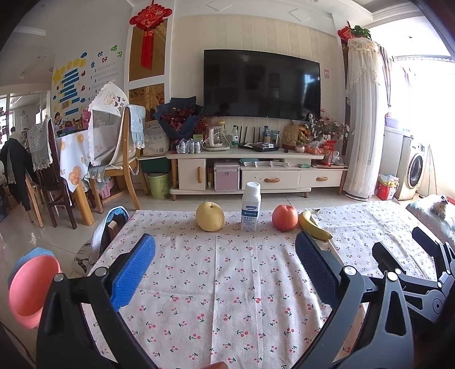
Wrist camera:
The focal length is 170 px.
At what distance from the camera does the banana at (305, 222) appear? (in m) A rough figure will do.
0.46 m
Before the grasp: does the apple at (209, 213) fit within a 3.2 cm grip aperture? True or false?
False
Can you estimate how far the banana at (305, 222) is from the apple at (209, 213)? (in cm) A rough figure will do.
28 cm
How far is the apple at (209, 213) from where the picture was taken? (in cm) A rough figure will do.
45 cm
